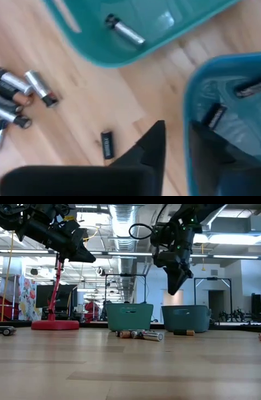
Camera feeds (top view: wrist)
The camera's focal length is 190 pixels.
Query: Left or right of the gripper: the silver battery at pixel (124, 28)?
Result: left
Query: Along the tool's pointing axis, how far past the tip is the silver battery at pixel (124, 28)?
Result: 0.124 m
